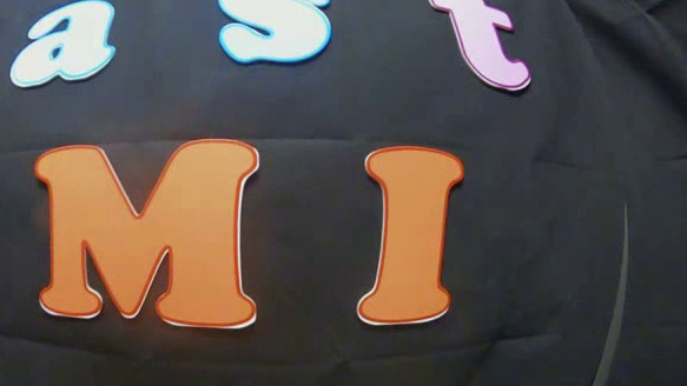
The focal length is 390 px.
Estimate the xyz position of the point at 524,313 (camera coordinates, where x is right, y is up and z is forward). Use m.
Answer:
(0.352, -0.223, 0.613)

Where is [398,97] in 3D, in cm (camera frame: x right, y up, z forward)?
(9.4, 16.9, 58.0)

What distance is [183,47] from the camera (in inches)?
21.61

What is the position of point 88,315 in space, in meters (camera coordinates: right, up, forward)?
(-0.374, -0.207, 0.448)

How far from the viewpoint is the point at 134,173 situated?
48.4 centimetres

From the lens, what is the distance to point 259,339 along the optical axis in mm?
502

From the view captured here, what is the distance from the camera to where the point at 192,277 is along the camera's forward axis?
47.9cm

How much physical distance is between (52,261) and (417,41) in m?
0.724

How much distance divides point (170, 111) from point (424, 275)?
1.545 feet

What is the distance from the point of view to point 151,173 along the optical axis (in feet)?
1.601

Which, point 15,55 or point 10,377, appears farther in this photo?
point 15,55

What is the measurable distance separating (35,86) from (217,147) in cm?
38.5

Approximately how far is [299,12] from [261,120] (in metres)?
0.249

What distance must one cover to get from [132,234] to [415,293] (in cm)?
42.6

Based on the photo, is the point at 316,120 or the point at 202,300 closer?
the point at 202,300

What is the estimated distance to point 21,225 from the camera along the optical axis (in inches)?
17.30

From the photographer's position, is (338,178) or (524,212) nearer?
(338,178)

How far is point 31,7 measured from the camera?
523 mm

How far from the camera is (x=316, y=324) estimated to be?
20.44 inches

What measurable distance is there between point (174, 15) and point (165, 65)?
0.413 feet

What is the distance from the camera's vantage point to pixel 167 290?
47.1 cm
